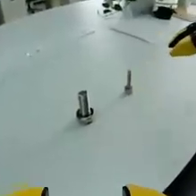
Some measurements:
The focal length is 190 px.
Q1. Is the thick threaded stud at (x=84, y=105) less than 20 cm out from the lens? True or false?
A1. false

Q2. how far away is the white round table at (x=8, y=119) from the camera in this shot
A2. Roughly 39.3 cm from the viewpoint.

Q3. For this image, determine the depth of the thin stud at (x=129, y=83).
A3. Roughly 43.3 cm from the viewpoint.

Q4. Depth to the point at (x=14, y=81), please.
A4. It's 51.3 cm away.

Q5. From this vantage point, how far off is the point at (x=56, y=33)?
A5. That's 78.8 cm.

